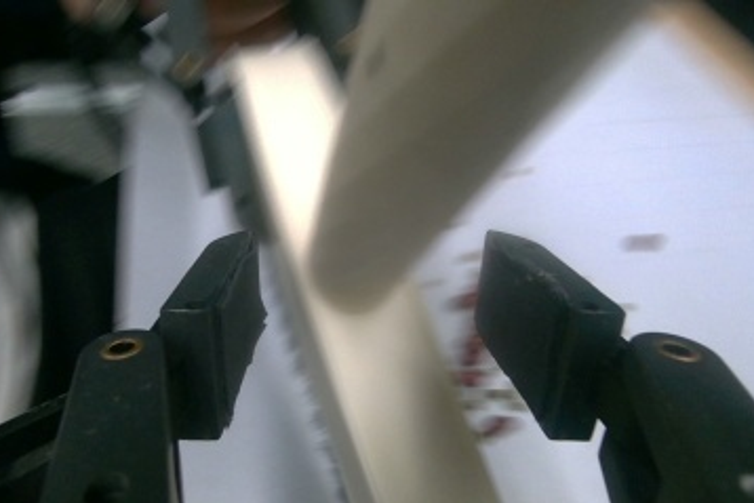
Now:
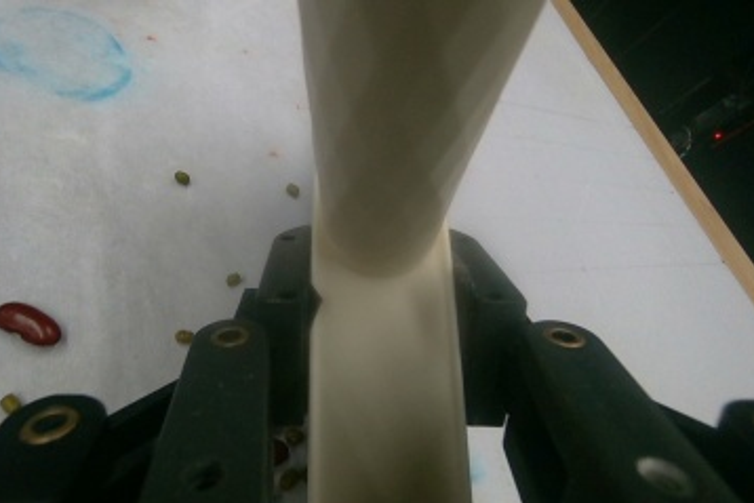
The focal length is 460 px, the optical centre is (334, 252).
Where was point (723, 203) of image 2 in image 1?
out of view
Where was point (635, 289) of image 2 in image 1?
[723, 263]
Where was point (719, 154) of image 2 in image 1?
out of view
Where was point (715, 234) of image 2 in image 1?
out of view
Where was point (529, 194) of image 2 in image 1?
[614, 201]
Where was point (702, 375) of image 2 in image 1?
out of view
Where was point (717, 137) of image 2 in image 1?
out of view
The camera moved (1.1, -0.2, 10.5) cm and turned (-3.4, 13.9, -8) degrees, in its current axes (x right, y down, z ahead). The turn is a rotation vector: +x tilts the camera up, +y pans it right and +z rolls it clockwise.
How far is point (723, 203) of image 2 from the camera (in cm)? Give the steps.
Same point in image 1: out of view, so can't triangulate
Depth by eye ≈ 145.0 cm
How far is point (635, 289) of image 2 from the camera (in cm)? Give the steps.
Same point in image 1: (723, 263)
Lens distortion: small
With the camera's turn undone = (723, 263) rotated by (3.4, -13.9, 8) degrees = (559, 275)
Parallax in x = 559 − 635 = -76 px
Pixels from centre = 559 − 334 = 225 px
Depth = (focal length × move right − pixels from centre × move ahead) ÷ parallax = (460 × 1.1 − 225 × 10.5) ÷ (-76) = (506 − 2362.5) ÷ (-76) = -1856.5 ÷ (-76) = 24.4 cm
